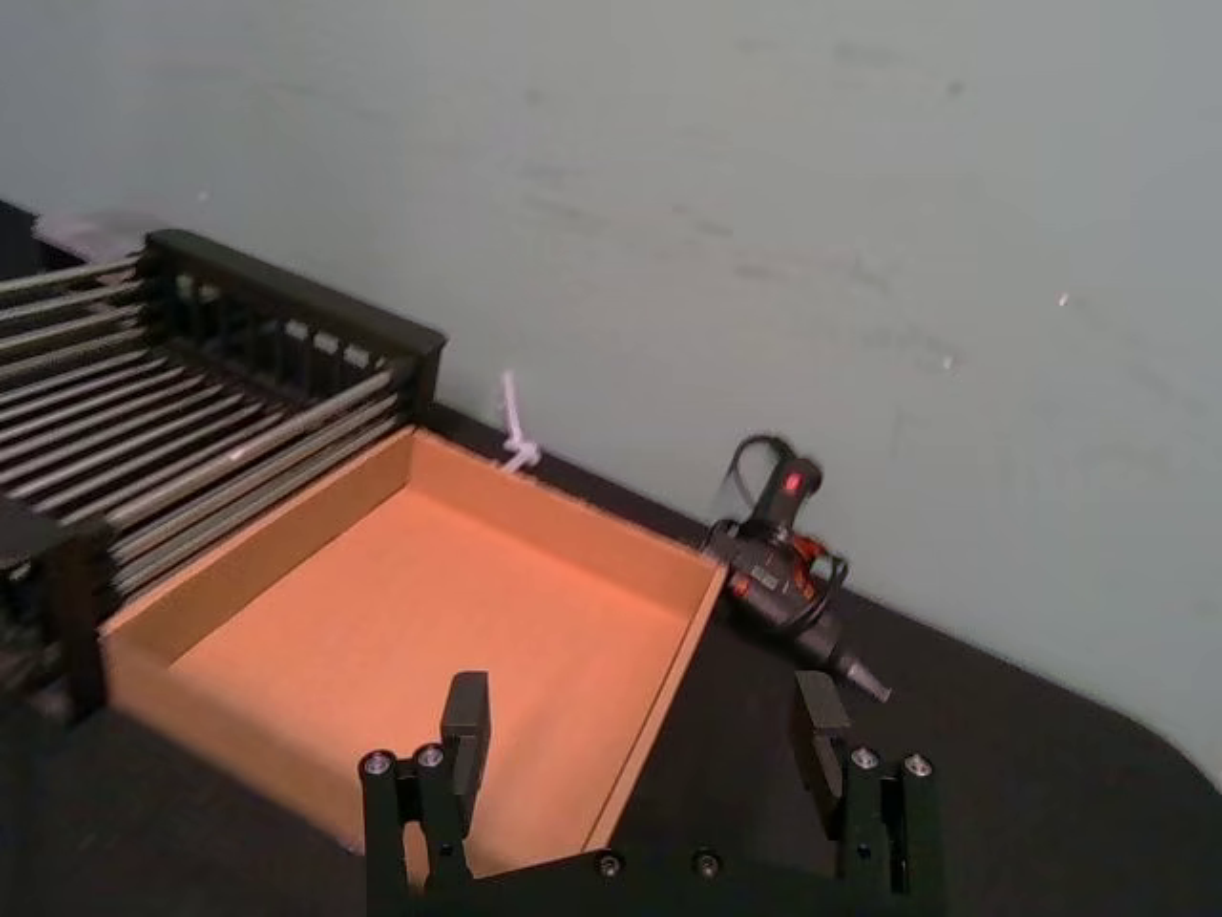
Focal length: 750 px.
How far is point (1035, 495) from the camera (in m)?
0.417
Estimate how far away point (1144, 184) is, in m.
0.343
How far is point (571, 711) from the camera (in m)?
0.340
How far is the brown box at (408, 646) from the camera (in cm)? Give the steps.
Actual size ≈ 19.9 cm
Opposite edges: (205, 556), (646, 752)
Size in pixels = √((646 - 205)² + (752 - 556)²) = 483 px
Depth = focal length · actual size / size in pixels = 750 · 19.9 / 483 = 30.9 cm
